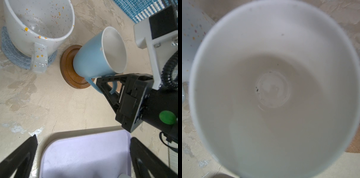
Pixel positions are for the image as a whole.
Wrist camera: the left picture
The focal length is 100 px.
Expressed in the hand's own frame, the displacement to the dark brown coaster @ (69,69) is 3.0cm left, 1.2cm up and 17.4cm forward.
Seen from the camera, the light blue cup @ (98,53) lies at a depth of 16.8cm.
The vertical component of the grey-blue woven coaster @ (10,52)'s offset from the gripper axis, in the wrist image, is 5.7cm up.
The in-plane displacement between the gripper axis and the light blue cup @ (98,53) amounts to 2.8cm right and 5.8cm up.
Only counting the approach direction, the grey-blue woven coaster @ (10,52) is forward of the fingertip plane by 13.1cm.
